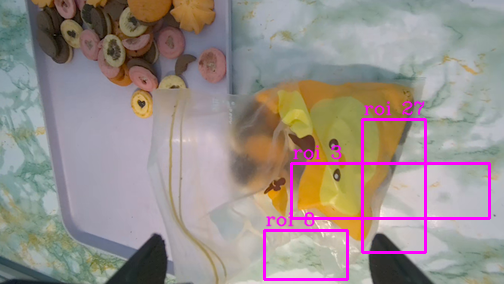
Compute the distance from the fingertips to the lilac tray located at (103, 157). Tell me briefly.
The lilac tray located at (103, 157) is 298 millimeters away.

